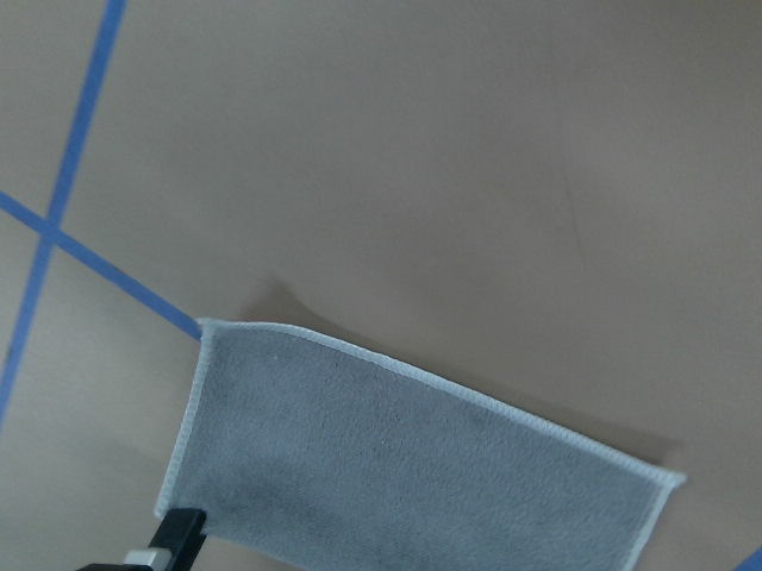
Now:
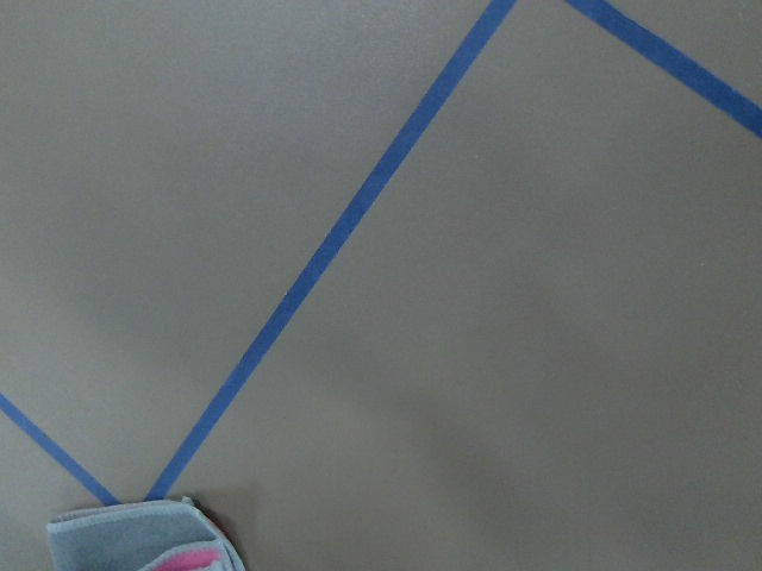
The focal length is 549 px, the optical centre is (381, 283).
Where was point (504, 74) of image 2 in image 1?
out of view
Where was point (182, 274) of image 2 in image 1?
out of view
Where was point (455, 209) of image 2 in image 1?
out of view
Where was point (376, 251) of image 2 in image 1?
out of view
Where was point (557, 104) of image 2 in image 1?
out of view
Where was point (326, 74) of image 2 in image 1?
out of view
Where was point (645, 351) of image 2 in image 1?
out of view
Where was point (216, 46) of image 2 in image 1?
out of view
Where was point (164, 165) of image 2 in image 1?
out of view
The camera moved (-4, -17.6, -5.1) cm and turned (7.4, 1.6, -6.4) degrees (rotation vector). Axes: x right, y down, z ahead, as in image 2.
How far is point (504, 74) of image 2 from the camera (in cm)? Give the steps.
In image 1: out of view, so can't triangulate
Depth by eye: about 26.8 cm
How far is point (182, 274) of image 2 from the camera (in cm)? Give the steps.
In image 1: out of view, so can't triangulate
Depth by eye: about 32.5 cm
